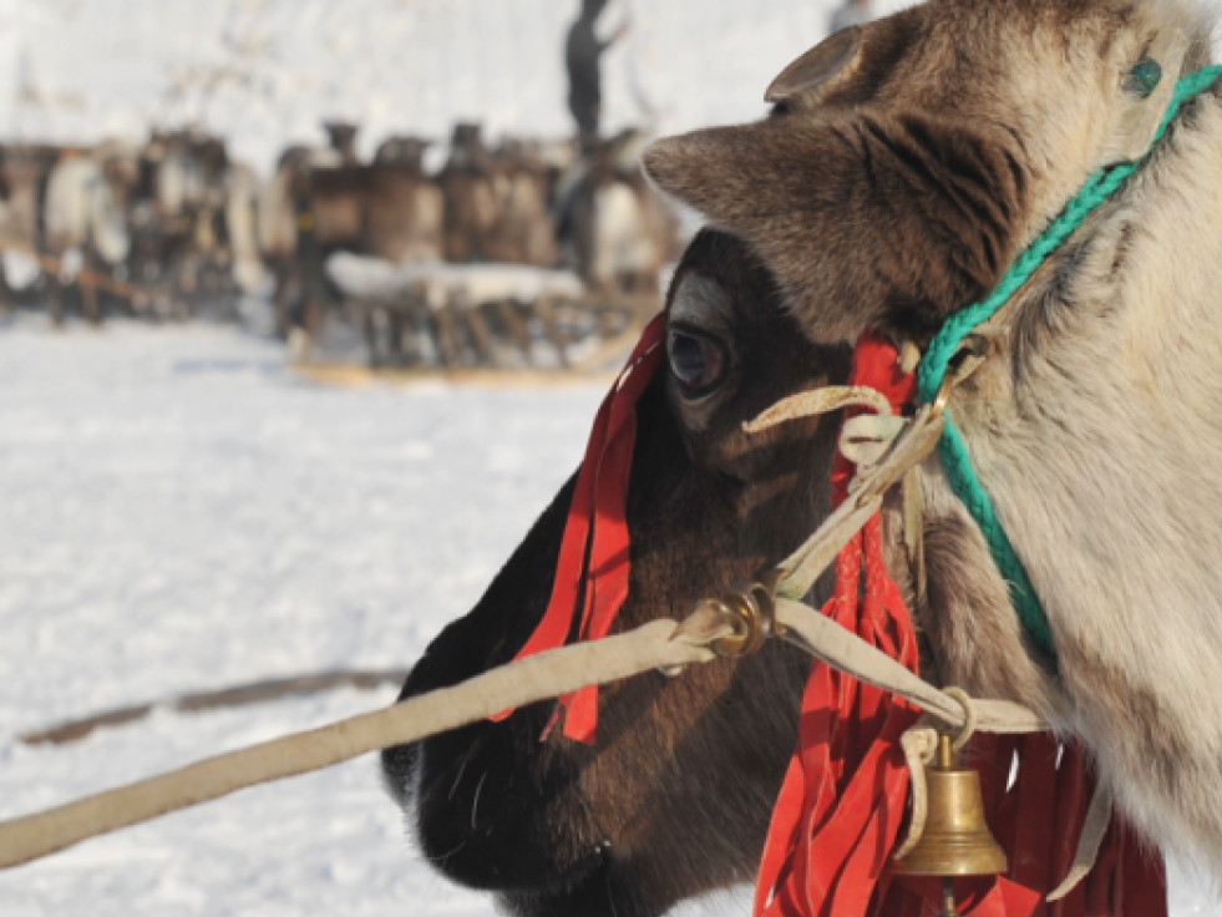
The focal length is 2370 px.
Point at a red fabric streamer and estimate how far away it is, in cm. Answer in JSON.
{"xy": [598, 536], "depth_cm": 109.0}
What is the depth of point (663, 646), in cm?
94.4
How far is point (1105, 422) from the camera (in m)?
0.95
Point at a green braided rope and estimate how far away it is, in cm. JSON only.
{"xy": [978, 318], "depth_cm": 96.4}
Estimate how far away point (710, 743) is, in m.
1.10
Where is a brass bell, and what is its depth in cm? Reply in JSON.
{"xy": [952, 830], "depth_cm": 101.5}
